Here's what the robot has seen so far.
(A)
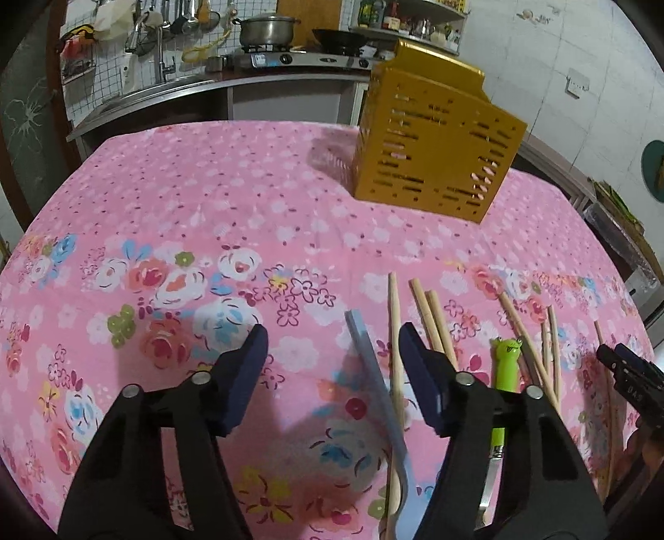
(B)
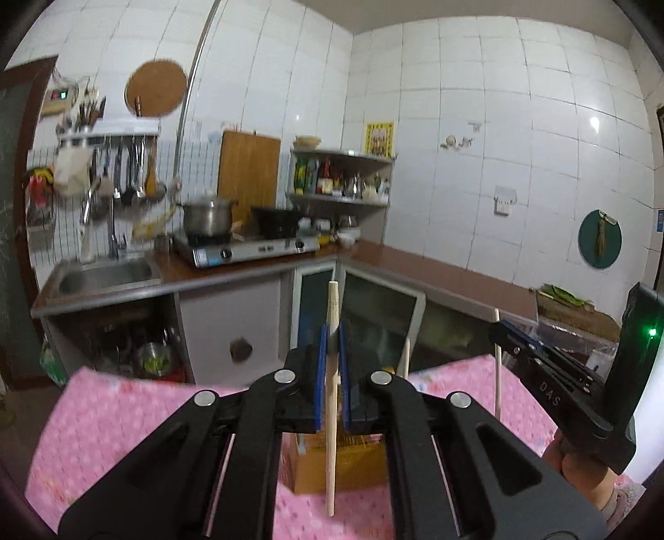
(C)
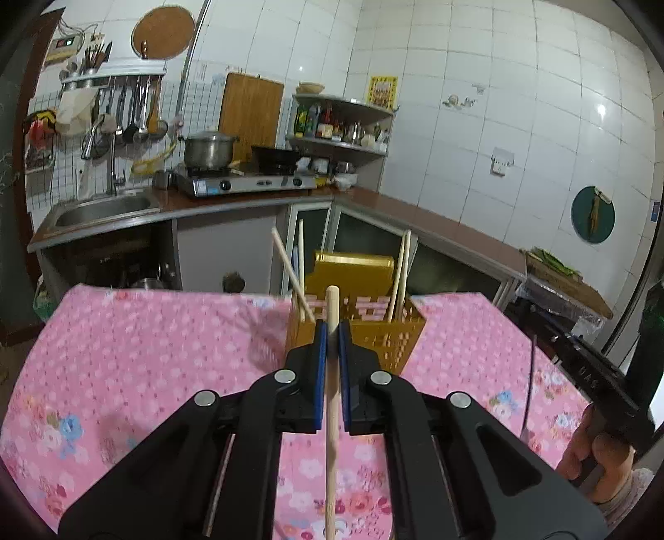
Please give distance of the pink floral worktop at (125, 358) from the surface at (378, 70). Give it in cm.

Approximately 223.1 centimeters.

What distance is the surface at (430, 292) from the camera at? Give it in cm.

125.1 centimeters from the camera.

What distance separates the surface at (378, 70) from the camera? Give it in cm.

It's about 158.2 centimeters away.

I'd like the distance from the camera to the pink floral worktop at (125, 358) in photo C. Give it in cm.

Its depth is about 25.7 centimeters.

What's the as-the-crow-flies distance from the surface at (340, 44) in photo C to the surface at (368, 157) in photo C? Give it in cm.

I get 106.1 centimeters.

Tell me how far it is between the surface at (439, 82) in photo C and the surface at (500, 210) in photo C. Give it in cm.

They're about 97.6 centimeters apart.

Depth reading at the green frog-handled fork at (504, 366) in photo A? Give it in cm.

I'd estimate 13.5 centimeters.

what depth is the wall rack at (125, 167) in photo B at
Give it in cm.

Depth: 88.9 centimeters.

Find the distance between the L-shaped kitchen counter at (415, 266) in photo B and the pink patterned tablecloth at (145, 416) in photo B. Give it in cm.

It's about 140.4 centimeters.

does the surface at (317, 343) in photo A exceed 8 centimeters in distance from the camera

Yes

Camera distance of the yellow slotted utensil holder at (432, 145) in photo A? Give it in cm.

About 19.7 centimeters.

